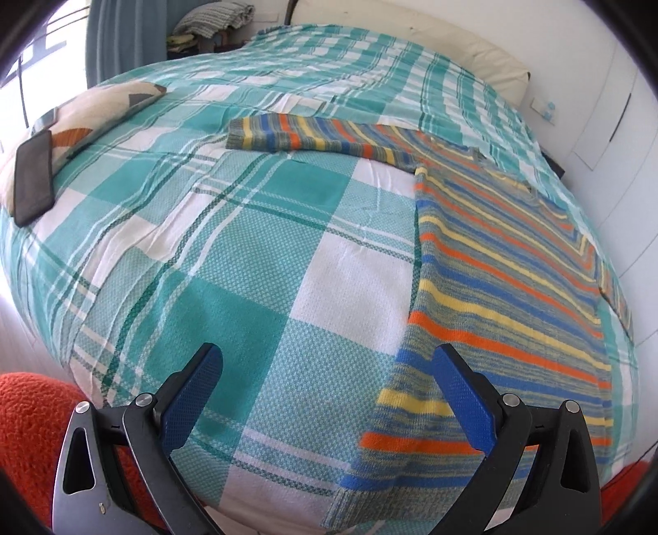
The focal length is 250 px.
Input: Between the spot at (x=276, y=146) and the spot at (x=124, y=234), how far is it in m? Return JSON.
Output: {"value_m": 0.184}
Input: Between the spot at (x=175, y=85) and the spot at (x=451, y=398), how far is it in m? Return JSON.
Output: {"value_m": 0.705}
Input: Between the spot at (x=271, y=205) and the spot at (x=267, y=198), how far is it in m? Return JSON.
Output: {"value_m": 0.010}
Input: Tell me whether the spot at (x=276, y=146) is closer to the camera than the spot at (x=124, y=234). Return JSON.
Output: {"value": false}
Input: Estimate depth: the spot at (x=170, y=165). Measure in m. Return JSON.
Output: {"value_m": 0.217}
